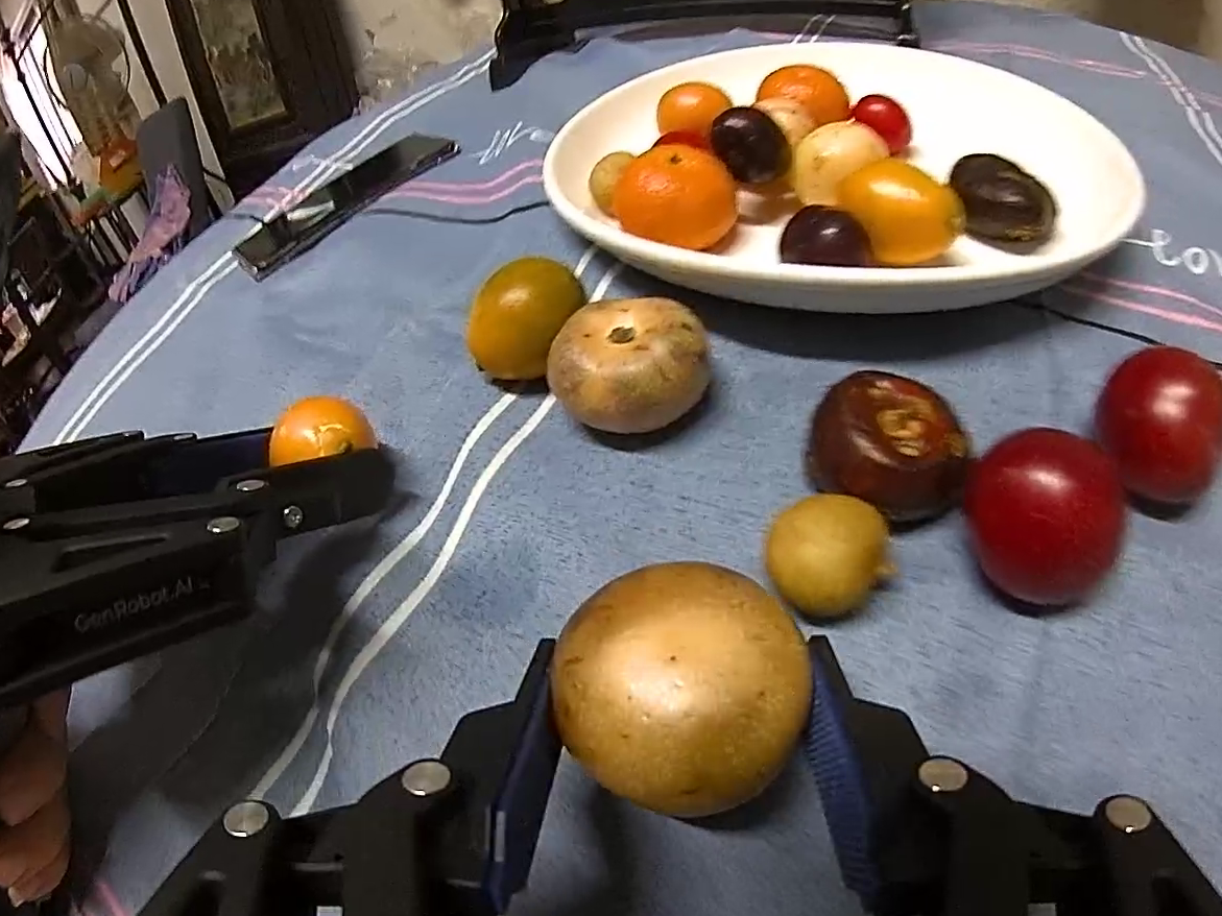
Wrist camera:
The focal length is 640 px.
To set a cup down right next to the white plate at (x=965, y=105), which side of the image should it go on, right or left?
right

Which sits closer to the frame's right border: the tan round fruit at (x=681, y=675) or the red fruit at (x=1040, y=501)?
the red fruit

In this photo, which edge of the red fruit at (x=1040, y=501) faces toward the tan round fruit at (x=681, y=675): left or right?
left

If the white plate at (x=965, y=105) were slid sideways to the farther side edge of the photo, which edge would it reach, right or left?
left

